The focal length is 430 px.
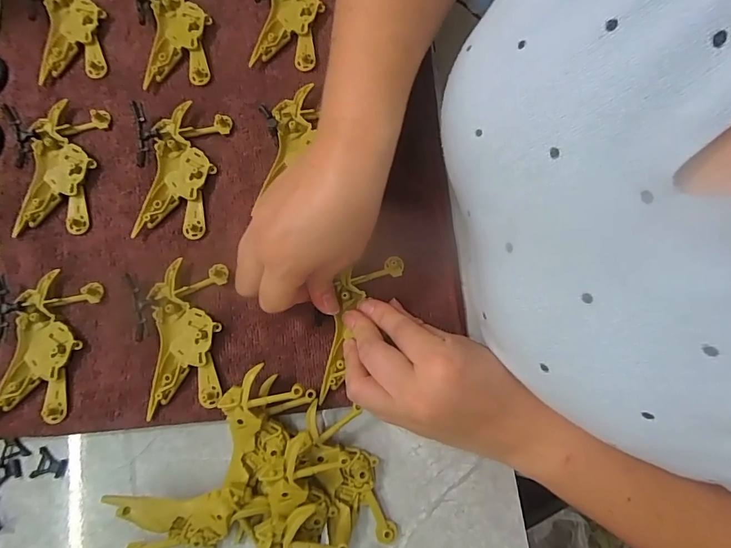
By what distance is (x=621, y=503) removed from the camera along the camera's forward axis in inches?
9.63

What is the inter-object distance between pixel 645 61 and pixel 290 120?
23.2 centimetres

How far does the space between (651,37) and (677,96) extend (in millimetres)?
25

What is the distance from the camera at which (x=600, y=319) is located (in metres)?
0.19

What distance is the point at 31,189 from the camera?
317 millimetres

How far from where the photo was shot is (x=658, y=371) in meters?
0.18

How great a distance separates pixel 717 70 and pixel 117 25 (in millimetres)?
407

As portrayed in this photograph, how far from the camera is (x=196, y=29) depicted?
33.9cm

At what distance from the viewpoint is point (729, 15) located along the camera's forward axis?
0.14m

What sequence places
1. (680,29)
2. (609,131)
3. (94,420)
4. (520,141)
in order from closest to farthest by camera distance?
1. (680,29)
2. (609,131)
3. (520,141)
4. (94,420)

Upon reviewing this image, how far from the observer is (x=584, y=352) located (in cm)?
19.8

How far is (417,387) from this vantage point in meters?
0.24

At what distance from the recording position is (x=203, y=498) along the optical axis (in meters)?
0.27

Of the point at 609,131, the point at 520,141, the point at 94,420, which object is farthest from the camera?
the point at 94,420

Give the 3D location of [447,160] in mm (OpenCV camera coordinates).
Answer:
(51, -70, 263)

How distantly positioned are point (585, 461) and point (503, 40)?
0.23 meters

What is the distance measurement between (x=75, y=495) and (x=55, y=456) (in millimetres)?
30

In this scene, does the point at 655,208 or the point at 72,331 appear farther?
the point at 72,331

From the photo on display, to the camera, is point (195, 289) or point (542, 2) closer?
point (542, 2)

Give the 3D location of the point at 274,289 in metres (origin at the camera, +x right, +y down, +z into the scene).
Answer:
(-0.054, 0.009, 0.256)

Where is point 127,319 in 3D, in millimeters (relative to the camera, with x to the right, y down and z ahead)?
(-170, 33, 304)

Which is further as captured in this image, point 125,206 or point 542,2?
point 125,206

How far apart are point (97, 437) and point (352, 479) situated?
18.1 centimetres
